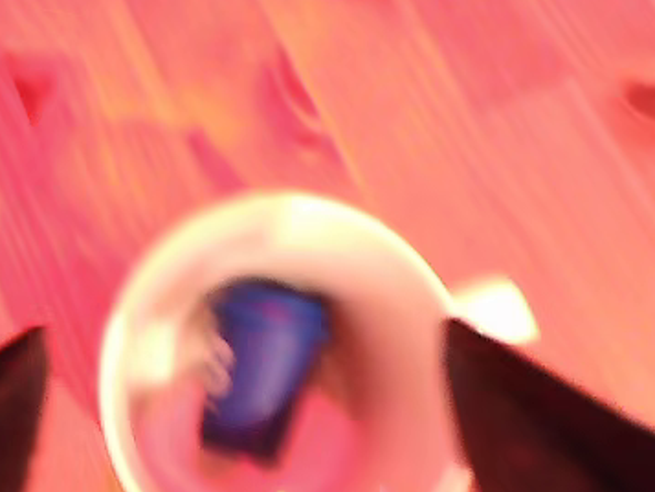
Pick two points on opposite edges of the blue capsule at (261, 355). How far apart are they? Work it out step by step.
True size ≈ 4.6 cm
Endpoints: (236, 455), (281, 282)
Size in pixels = √((281 − 236)² + (455 − 282)²) = 179 px
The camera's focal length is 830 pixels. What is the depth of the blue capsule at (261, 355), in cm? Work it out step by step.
Depth = focal length × true size / size in pixels = 830 × 4.6 / 179 = 21.3 cm
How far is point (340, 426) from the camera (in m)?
0.229
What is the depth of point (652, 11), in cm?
31.6
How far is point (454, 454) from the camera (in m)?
0.174
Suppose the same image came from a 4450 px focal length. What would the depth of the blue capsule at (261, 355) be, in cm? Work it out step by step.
Depth = focal length × true size / size in pixels = 4450 × 4.6 / 179 = 114.4 cm
